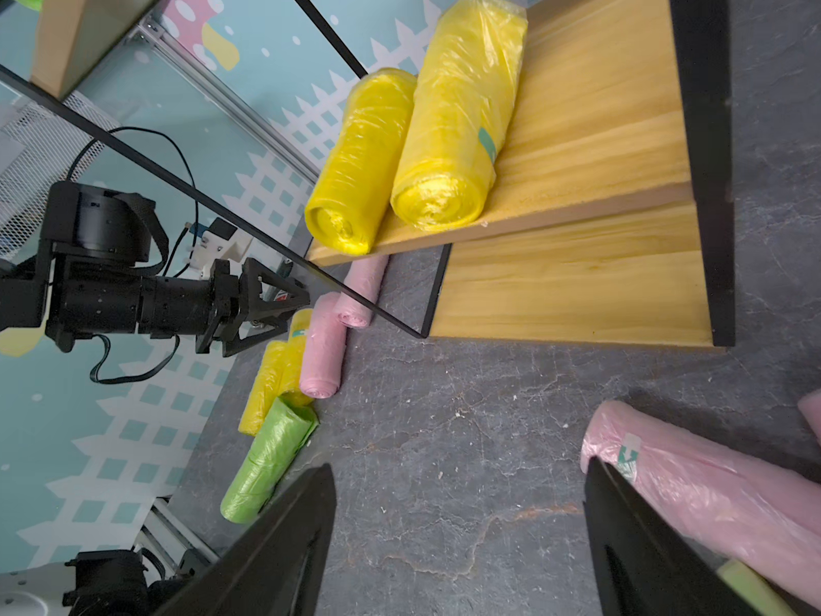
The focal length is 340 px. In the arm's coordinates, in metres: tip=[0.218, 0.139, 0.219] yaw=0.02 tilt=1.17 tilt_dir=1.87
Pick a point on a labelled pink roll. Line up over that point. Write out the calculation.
Labelled pink roll: at (747, 507)
Where the gripper would land: (623, 537)
Gap right in the image ~ 0.072 m
Gap up in the image ~ 0.009 m
Image right, in the arm's axes = (cos(yaw), sin(yaw)) = (cos(0.02), sin(0.02)) = (1.000, 0.020)
Image up, in the arm's axes = (-sin(yaw), cos(yaw)) = (-0.020, 1.000)
Move = gap right * image right + gap up * image up = 0.072 * (1.000, 0.020) + 0.009 * (-0.020, 1.000) = (0.072, 0.010) m
Target = tip + move = (0.218, 0.139) + (0.072, 0.010) = (0.290, 0.149) m
Distance to move = sqrt(0.072**2 + 0.010**2) = 0.073 m
Lined up to begin with (within 0.02 m)? 0.073 >= 0.02, so no
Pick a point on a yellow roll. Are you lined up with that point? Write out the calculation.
Yellow roll: at (350, 197)
Where the gripper would land: (623, 537)
Gap right in the image ~ -0.075 m
Gap up in the image ~ 0.160 m
Image right, in the arm's axes = (cos(yaw), sin(yaw)) = (cos(0.02), sin(0.02)) = (1.000, 0.020)
Image up, in the arm's axes = (-sin(yaw), cos(yaw)) = (-0.020, 1.000)
Move = gap right * image right + gap up * image up = -0.075 * (1.000, 0.020) + 0.160 * (-0.020, 1.000) = (-0.078, 0.159) m
Target = tip + move = (0.218, 0.139) + (-0.078, 0.159) = (0.140, 0.298) m
Distance to move = sqrt((-0.078)**2 + 0.159**2) = 0.177 m
Lined up (within 0.02 m)? 0.177 >= 0.02, so no
